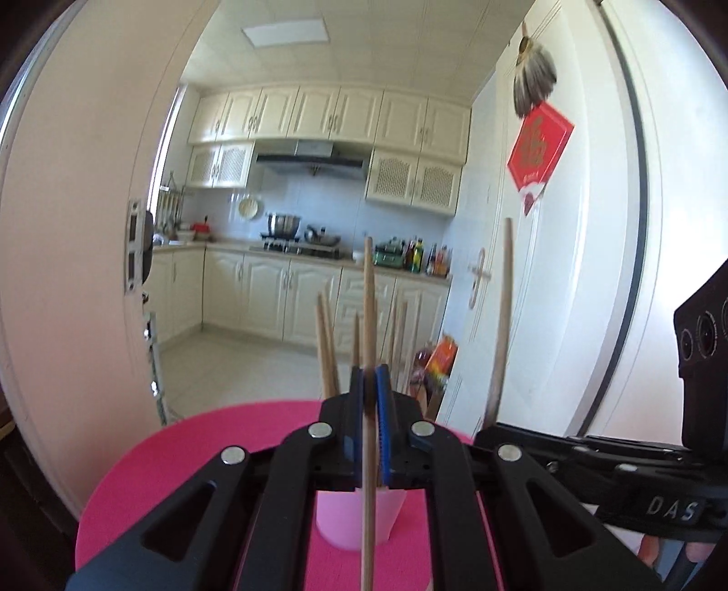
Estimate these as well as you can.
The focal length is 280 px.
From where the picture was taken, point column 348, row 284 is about 82 in away.
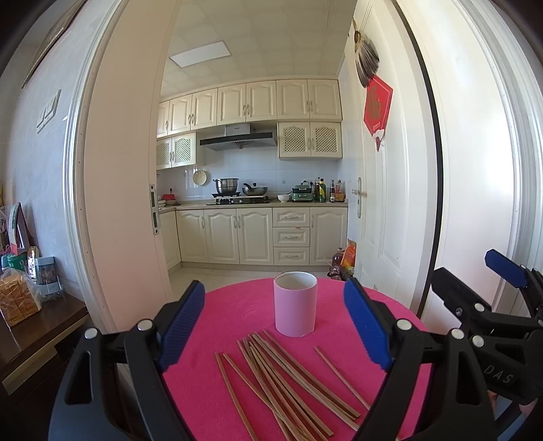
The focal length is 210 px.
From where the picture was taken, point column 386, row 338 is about 3 in away.
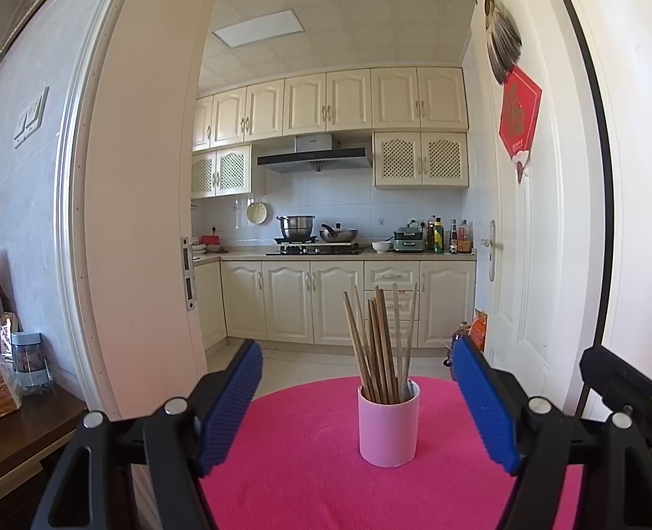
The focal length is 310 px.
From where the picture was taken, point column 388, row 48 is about 74 in away.
